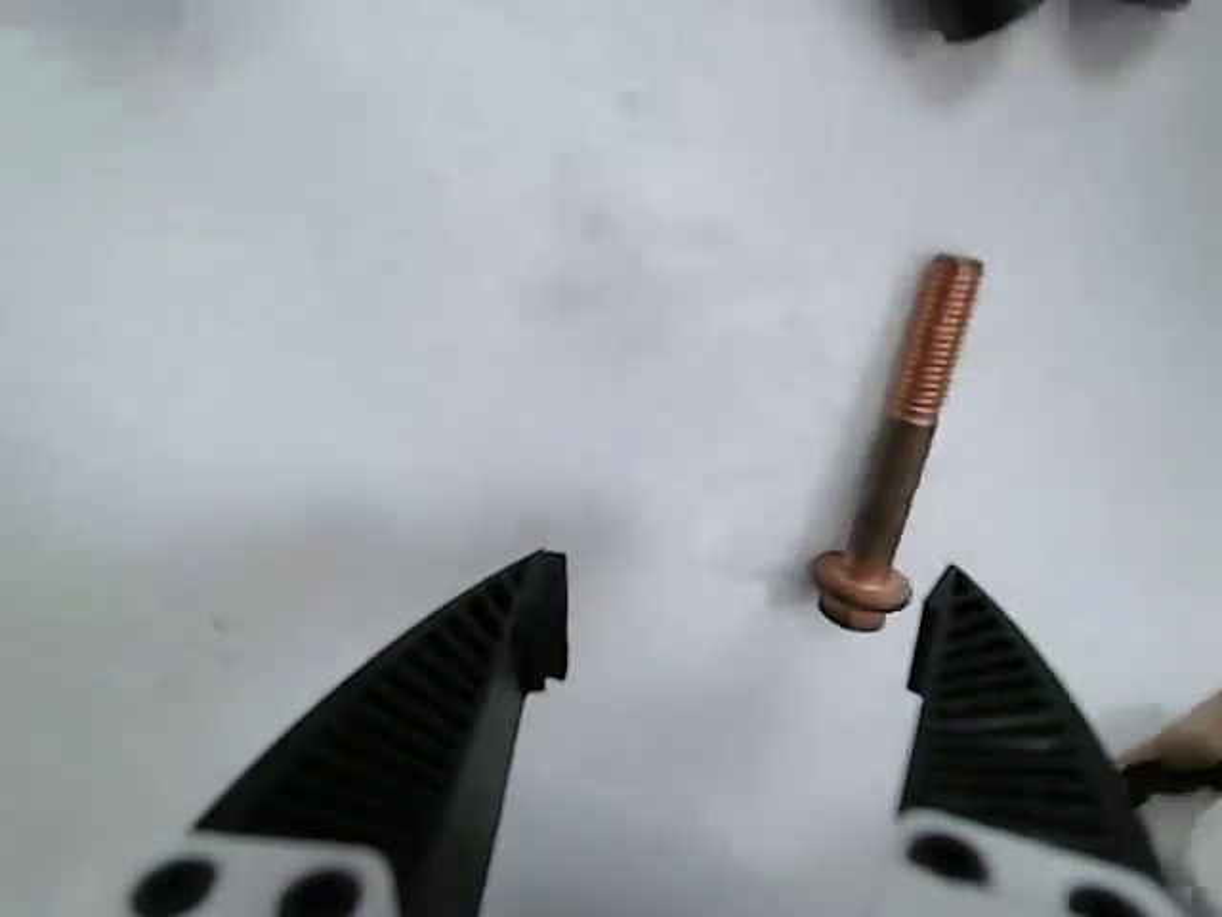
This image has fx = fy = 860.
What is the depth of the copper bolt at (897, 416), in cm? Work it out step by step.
Physical size ≈ 7.8 cm
Endpoints: (849, 629), (934, 257)
Size in pixels = √((934 - 849)² + (629 - 257)²) = 382 px
Distance from the camera = focal length · physical size / size in pixels = 860 · 7.8 / 382 = 17.6 cm
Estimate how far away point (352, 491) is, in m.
0.163
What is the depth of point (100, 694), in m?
0.177
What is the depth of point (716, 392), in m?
0.163
